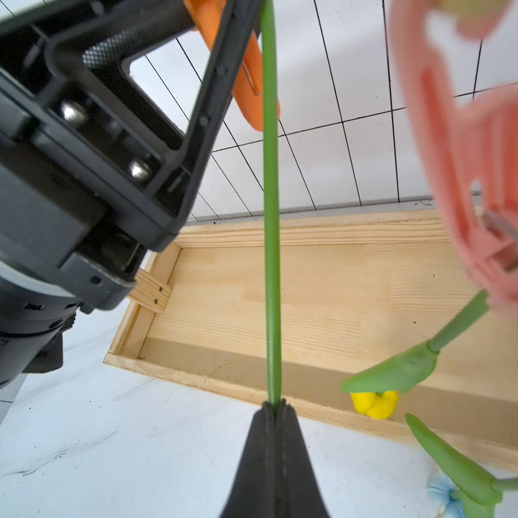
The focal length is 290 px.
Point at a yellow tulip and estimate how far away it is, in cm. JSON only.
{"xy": [376, 405], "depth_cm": 27.2}
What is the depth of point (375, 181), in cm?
42.0
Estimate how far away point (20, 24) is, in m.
0.074
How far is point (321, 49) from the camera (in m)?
0.294
